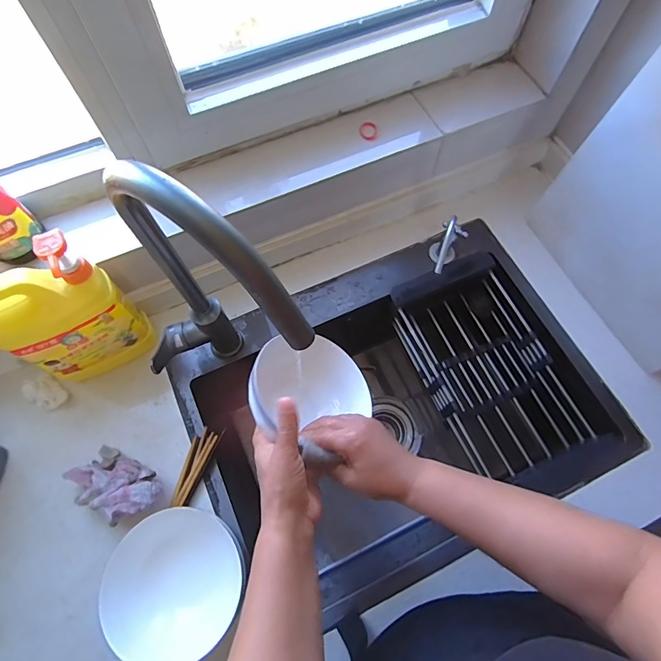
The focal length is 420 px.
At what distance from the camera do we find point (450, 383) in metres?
0.712

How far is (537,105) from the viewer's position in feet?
2.322

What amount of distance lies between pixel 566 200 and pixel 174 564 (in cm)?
75.1

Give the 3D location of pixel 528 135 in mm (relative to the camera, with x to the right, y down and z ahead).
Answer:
(360, -353, 754)

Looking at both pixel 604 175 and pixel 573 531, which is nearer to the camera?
pixel 573 531

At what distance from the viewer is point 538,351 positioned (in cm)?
68.3

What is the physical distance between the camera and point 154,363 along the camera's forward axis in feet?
1.662

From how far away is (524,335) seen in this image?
0.695 meters

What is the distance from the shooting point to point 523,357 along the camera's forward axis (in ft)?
2.346

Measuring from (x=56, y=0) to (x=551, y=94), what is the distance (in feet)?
2.252

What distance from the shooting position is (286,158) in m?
0.624

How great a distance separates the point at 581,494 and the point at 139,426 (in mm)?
642

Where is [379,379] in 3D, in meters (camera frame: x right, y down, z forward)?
(0.118, 0.118, 1.003)

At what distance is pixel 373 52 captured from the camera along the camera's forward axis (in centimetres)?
60.5

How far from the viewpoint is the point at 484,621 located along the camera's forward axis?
1.271ft

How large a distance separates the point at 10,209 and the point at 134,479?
0.358 meters

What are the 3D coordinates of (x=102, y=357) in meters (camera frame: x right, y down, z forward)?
(-0.316, 0.037, 0.576)

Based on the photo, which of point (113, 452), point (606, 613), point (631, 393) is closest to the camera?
point (606, 613)

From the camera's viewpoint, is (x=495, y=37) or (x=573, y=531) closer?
(x=573, y=531)

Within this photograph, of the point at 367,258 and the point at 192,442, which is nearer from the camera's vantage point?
the point at 192,442

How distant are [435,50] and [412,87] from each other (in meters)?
0.058

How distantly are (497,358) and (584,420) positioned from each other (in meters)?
0.159

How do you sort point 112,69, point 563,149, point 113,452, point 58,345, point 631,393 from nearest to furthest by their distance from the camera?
point 112,69 → point 58,345 → point 113,452 → point 631,393 → point 563,149
